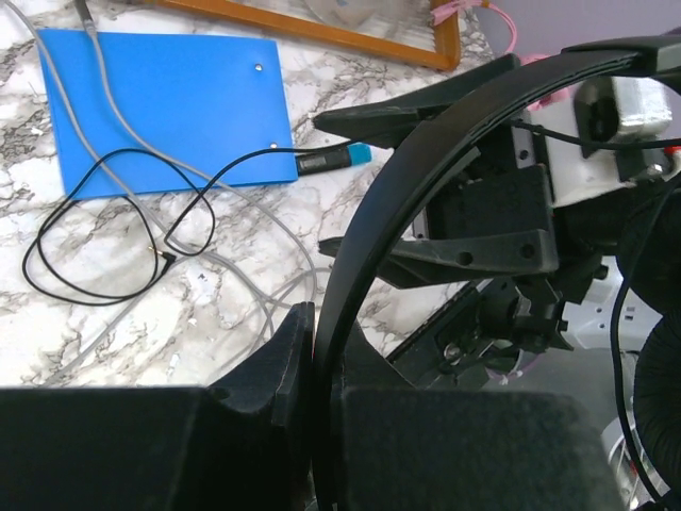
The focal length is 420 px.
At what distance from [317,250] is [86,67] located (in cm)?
29.5

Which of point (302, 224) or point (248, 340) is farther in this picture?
point (302, 224)

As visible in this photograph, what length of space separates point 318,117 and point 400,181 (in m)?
0.18

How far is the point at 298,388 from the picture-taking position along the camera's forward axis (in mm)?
81

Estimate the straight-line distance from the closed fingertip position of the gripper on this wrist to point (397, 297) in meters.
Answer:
0.42

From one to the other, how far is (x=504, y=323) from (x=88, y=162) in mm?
521

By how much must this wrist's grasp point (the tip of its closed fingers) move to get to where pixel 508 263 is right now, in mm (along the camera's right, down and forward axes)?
(96, -17, 77)

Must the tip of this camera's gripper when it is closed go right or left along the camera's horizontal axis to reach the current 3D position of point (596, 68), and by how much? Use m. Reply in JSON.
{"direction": "right", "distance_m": 0.057}

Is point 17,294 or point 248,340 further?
point 248,340

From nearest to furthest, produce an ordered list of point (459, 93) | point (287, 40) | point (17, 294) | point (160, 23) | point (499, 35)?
point (459, 93) → point (17, 294) → point (160, 23) → point (287, 40) → point (499, 35)

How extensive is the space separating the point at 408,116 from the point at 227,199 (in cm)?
26.3

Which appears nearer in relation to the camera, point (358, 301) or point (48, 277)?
point (358, 301)

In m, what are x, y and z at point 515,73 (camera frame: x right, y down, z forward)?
(0.036, -0.039, 0.087)

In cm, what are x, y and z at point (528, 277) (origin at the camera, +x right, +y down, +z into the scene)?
(15.8, 1.4, 35.7)

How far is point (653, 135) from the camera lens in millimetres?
198

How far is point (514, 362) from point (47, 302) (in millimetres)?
614

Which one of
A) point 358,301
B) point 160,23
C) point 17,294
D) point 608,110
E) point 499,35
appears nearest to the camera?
point 358,301

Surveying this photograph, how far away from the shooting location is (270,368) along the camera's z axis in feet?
0.28

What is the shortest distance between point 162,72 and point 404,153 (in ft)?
1.37

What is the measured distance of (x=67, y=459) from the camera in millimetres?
30

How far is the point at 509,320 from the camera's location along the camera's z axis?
559 mm

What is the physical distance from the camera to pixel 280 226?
48.2 cm

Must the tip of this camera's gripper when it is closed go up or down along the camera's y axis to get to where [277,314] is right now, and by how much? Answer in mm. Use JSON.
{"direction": "down", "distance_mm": 42}

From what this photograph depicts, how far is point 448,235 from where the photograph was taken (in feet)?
0.94

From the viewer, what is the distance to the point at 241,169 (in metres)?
0.45

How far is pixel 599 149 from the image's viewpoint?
21.5cm

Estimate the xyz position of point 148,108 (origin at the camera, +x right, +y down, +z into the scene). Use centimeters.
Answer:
(-19.4, -15.1, 41.0)
